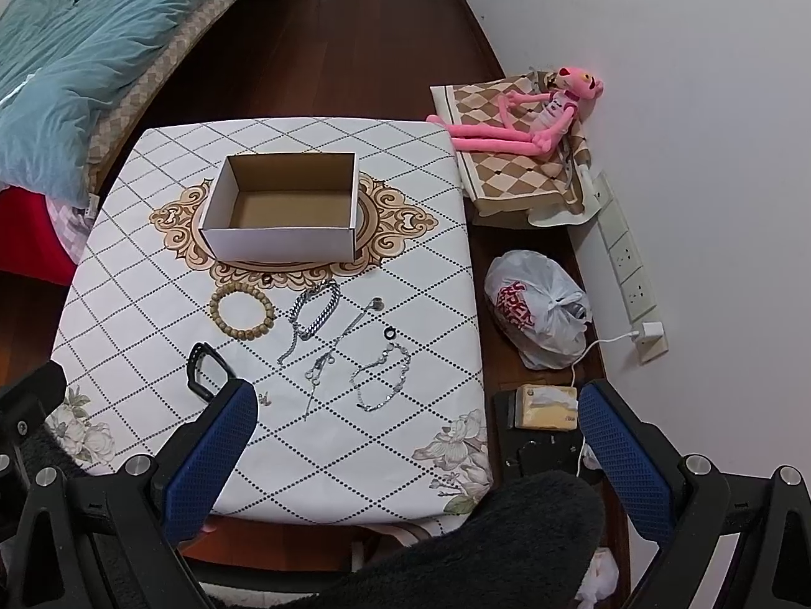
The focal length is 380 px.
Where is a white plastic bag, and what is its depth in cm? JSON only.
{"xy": [539, 308], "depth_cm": 77.1}
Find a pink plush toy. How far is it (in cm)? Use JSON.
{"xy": [574, 83], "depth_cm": 78.6}
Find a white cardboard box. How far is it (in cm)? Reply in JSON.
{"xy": [273, 207], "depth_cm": 49.4}
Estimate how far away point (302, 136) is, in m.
0.573
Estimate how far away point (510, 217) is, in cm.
90.5
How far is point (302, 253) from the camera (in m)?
0.440
